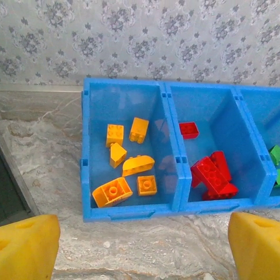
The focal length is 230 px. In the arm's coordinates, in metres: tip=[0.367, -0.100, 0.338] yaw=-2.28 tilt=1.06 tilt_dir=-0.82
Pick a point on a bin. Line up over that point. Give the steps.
Bin: pixel (131, 211)
Going straight down, the gripper lands at: (105, 278)
Error right in the image ≈ 0.030 m
Error up in the image ≈ 0.089 m
Image right, in the arm's axes = (cos(yaw), sin(yaw)) = (cos(-2.28), sin(-2.28)) = (-0.651, -0.759)
Image up, in the arm's axes = (-sin(yaw), cos(yaw)) = (0.759, -0.651)
Move = error right × image right + error up × image up = 0.030 × (-0.651, -0.759) + 0.089 × (0.759, -0.651) = (0.048, -0.081) m
Goal = tip + move = (0.367, -0.100) + (0.048, -0.081) = (0.415, -0.181) m
Distance to move = √(0.048² + (-0.081)²) = 0.094 m
Lined up to begin with (within 0.02 m)? 0.094 ≥ 0.02, so no
